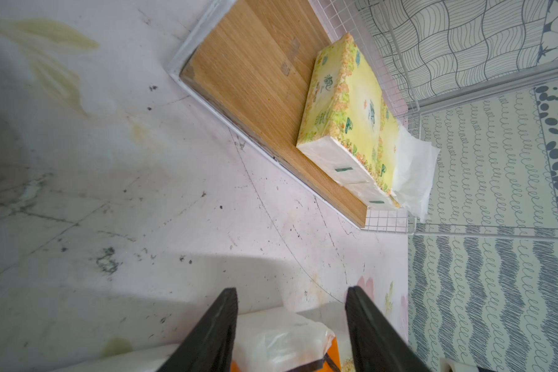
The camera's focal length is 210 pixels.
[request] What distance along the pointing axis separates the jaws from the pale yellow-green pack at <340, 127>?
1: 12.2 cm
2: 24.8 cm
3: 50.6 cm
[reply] 1
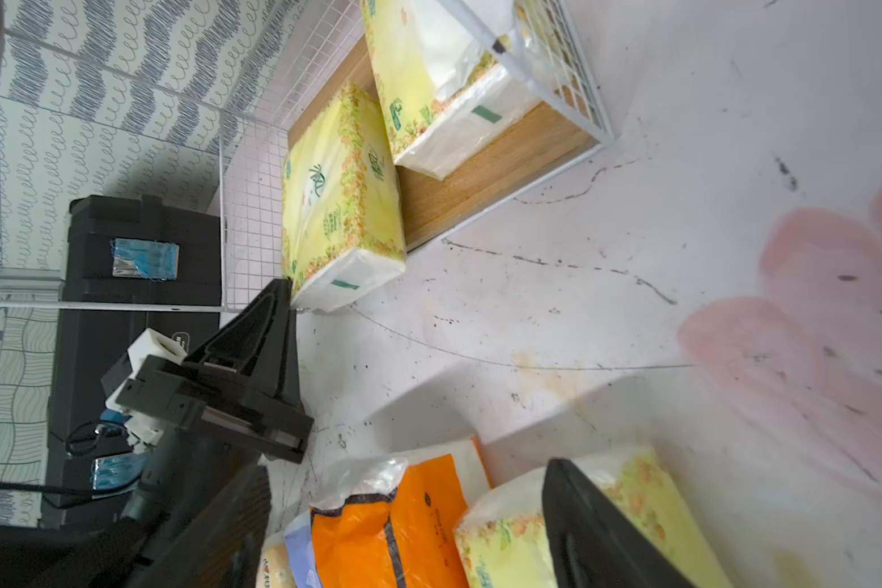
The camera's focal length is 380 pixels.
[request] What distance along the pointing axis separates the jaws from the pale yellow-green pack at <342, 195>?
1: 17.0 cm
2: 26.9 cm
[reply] 1
